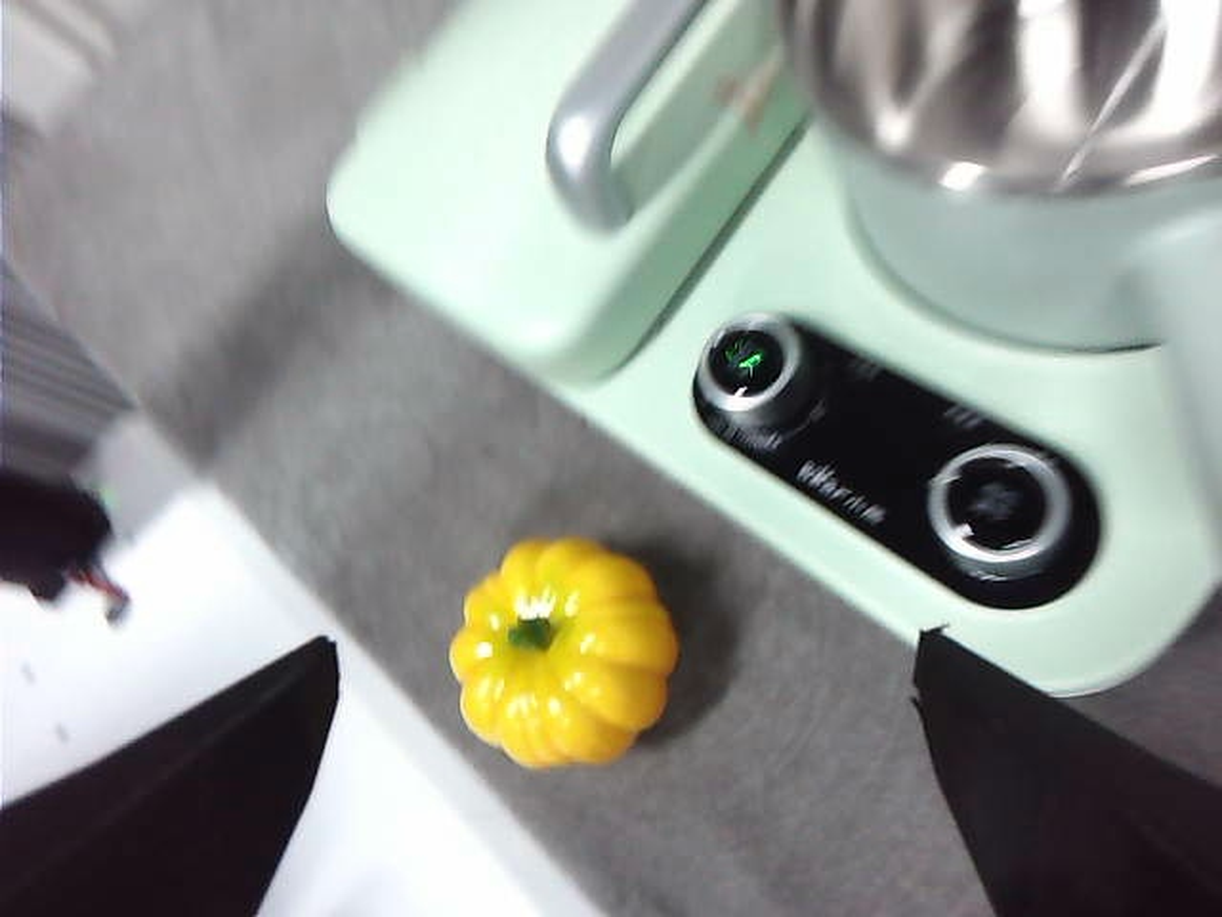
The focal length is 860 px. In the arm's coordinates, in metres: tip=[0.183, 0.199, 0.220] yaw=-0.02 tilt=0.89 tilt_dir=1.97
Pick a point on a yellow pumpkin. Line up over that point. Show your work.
Yellow pumpkin: pixel (566, 648)
Spot straight below the gripper: (894, 763)
Error right in the image ≈ -0.094 m
Error up in the image ≈ 0.034 m
Image right, in the arm's axes = (cos(yaw), sin(yaw)) = (cos(-0.02), sin(-0.02)) = (1.000, -0.020)
Image up, in the arm's axes = (-sin(yaw), cos(yaw)) = (0.020, 1.000)
Move = error right × image right + error up × image up = -0.094 × (1.000, -0.020) + 0.034 × (0.020, 1.000) = (-0.093, 0.036) m
Target = tip + move = (0.183, 0.199) + (-0.093, 0.036) = (0.090, 0.235) m
Length of the move = √((-0.093)² + 0.036²) = 0.100 m
Lined up already (within 0.02 m)? 0.100 ≥ 0.02, so no
